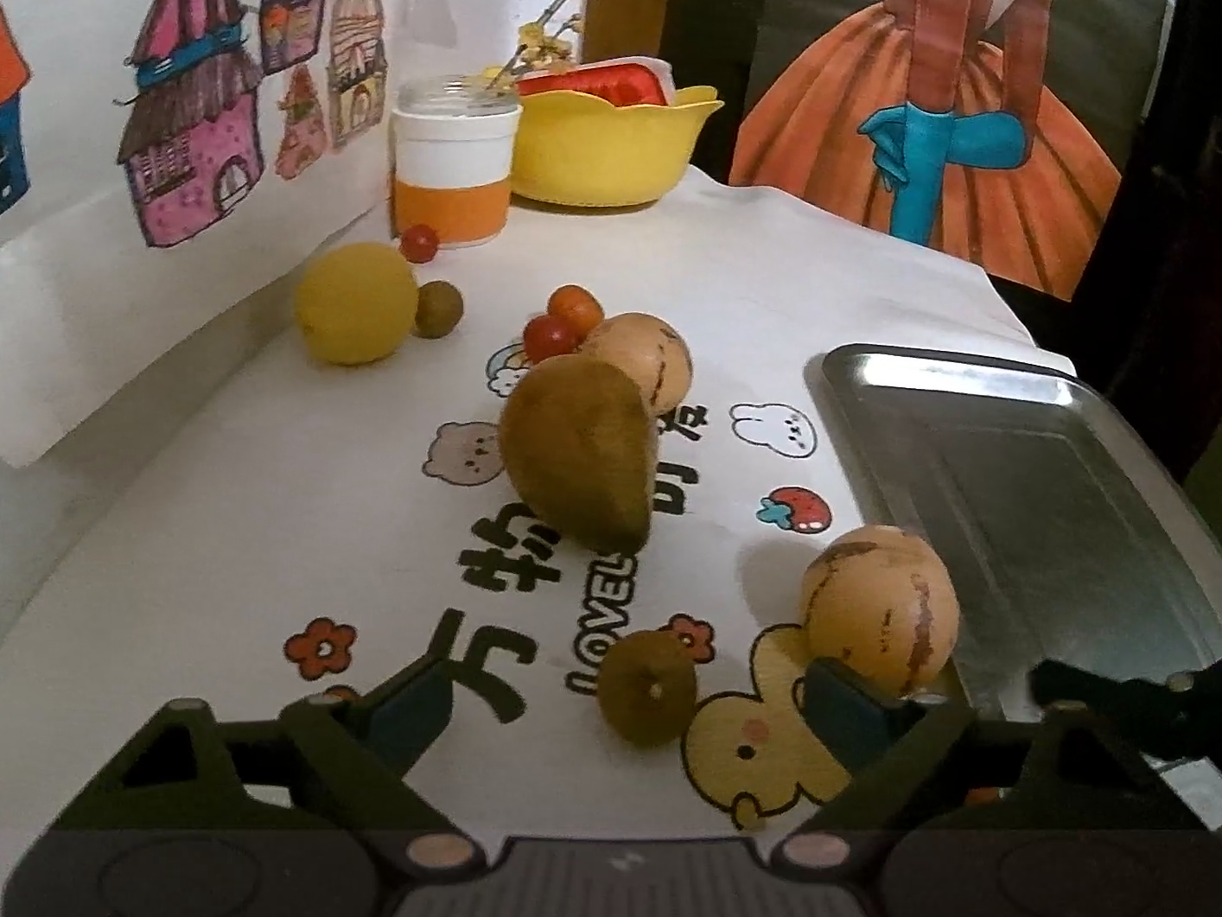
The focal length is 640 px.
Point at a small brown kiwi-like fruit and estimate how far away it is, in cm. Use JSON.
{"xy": [648, 688], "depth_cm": 15.2}
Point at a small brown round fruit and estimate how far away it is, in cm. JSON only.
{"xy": [639, 345], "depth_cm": 25.1}
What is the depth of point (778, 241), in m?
0.478
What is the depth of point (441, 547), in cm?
20.6
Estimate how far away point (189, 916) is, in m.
0.040
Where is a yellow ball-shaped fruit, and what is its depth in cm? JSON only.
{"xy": [355, 302], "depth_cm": 25.0}
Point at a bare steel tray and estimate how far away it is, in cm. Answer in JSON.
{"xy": [1071, 544], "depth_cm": 24.6}
